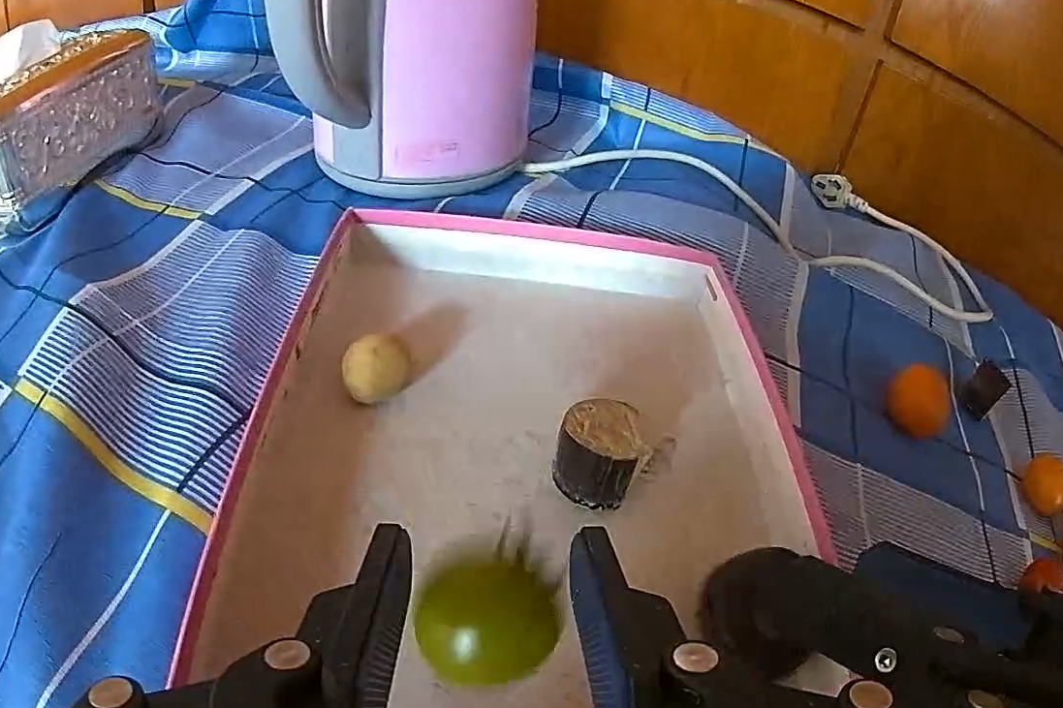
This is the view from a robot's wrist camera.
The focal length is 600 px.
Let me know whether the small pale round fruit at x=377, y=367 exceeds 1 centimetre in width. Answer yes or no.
Yes.
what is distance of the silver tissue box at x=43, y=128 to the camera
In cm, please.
28.5 centimetres.
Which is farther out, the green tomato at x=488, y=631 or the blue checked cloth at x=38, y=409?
The blue checked cloth.
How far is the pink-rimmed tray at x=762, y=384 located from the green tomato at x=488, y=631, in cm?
15.5 centimetres.
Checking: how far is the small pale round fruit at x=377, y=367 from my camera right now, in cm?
21.6 centimetres.
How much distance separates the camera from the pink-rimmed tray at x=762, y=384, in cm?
22.4 centimetres.
